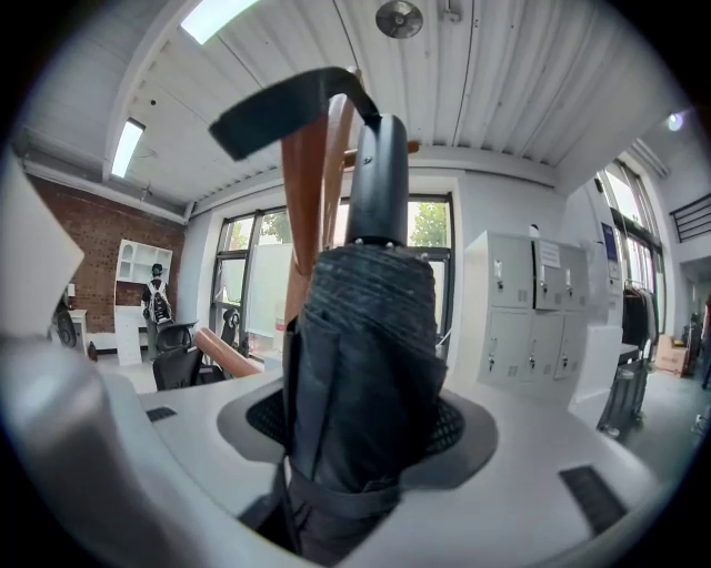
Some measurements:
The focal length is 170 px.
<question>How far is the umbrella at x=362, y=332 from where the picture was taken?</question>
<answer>About 0.06m.</answer>
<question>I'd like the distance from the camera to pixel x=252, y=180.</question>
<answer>About 1.83m.</answer>
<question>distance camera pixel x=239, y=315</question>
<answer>About 2.12m.</answer>
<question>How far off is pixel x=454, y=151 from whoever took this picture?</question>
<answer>About 1.23m.</answer>
